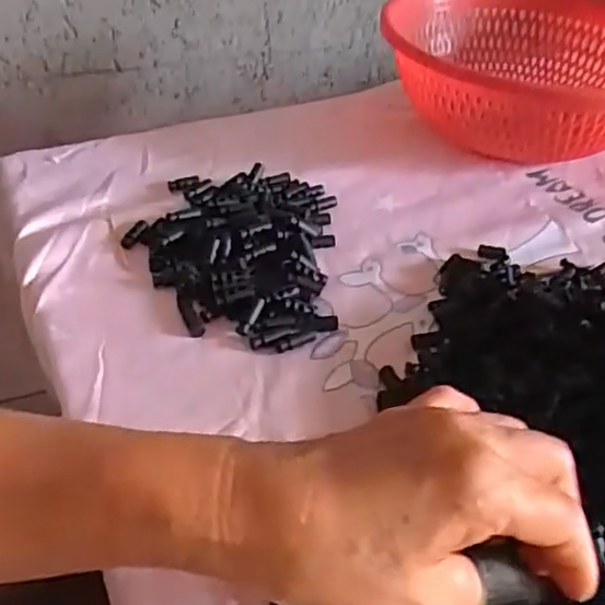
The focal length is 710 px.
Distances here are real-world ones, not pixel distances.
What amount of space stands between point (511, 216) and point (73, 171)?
0.344 metres

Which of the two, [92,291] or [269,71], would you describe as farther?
[269,71]

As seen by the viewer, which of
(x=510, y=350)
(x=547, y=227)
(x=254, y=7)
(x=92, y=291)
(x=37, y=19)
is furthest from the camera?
(x=254, y=7)

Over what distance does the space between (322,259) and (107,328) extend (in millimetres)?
152

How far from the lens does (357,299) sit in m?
0.461

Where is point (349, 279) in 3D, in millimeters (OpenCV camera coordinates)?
(31, -16, 475)

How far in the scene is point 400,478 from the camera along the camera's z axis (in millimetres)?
239

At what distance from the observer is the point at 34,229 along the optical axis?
495 millimetres

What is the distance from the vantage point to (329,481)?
0.239m

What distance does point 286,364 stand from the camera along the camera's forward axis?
41.5cm

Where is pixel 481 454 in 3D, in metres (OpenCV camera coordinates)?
(0.060, 0.050, 0.240)

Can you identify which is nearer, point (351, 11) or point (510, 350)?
point (510, 350)

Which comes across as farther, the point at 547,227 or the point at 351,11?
the point at 351,11

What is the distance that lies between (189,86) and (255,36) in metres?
0.102

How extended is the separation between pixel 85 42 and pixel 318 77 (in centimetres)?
30.7

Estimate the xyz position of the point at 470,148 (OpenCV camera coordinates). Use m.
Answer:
(0.134, -0.123, 0.564)

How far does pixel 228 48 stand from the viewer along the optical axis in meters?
0.851

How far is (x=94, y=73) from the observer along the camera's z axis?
0.809 metres

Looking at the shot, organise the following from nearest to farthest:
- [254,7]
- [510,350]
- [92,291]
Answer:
[510,350] < [92,291] < [254,7]

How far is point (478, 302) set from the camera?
17.22 inches

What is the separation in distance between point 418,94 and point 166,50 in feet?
1.222

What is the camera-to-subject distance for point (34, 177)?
54.5 centimetres

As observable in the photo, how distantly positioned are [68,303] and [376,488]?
0.896 feet
